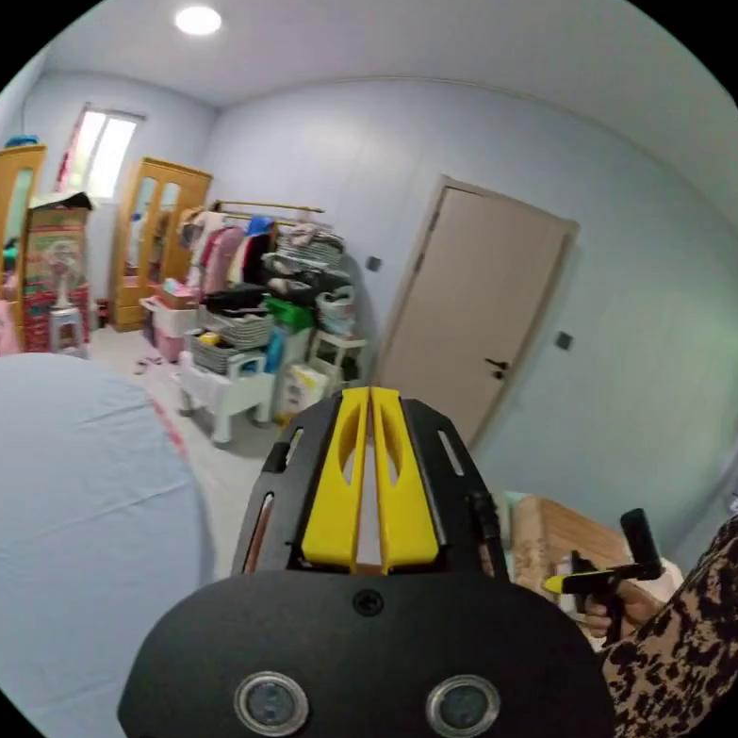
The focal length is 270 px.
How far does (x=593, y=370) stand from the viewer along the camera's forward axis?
1349mm

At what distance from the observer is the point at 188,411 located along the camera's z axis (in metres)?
1.536

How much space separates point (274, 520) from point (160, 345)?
2.606m

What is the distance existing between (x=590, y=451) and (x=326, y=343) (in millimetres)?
1990

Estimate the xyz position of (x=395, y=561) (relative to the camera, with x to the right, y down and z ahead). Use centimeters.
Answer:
(0.7, 4.8, 5.6)

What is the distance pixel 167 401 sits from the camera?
1.570 m

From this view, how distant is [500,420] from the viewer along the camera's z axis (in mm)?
1650

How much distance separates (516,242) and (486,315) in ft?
1.695

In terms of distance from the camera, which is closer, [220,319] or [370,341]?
[220,319]

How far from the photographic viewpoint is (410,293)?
1774 millimetres

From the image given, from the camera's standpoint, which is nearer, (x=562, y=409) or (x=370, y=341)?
(x=562, y=409)

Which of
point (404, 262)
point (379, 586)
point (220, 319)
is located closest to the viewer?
point (379, 586)

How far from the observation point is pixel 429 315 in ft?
5.733

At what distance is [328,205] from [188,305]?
4.534 ft

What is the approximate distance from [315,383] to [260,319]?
1.650 ft

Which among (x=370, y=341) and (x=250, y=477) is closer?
(x=250, y=477)

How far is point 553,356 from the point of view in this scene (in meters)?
1.456

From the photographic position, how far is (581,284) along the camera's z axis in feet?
4.330

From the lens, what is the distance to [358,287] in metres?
1.936

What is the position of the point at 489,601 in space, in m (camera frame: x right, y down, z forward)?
(0.026, 0.048, 0.039)

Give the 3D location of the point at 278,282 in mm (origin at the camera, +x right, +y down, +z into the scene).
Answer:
(-572, -559, 1609)

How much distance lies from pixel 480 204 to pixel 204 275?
2.084 meters

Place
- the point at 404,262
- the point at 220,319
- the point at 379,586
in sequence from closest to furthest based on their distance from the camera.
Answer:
the point at 379,586 < the point at 220,319 < the point at 404,262
